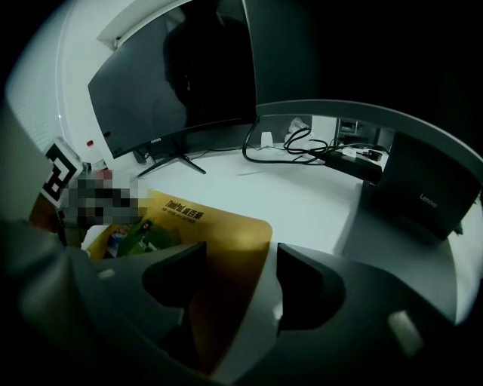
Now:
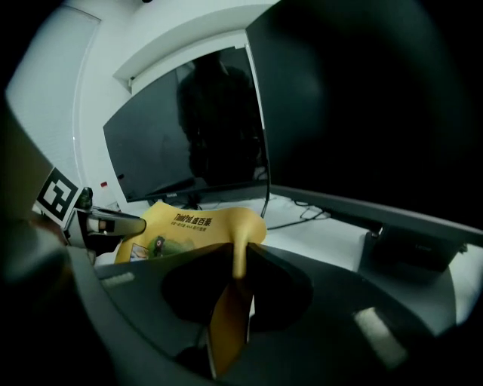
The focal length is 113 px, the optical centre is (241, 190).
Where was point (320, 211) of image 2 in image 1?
[313, 158]
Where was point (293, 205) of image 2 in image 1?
[285, 153]
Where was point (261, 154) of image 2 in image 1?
[251, 89]
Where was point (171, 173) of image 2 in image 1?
[155, 117]
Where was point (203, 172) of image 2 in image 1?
[188, 111]
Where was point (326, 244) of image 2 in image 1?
[319, 185]
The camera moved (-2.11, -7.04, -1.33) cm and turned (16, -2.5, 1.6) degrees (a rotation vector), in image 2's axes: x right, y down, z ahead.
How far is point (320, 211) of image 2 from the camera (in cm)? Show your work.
Match in image 1: (313, 158)
Lens distortion: too large to triangulate
Estimated depth ≈ 28.0 cm
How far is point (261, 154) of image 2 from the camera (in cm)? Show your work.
Match in image 1: (251, 89)
Lens distortion: too large to triangulate
Estimated depth ≈ 26.1 cm
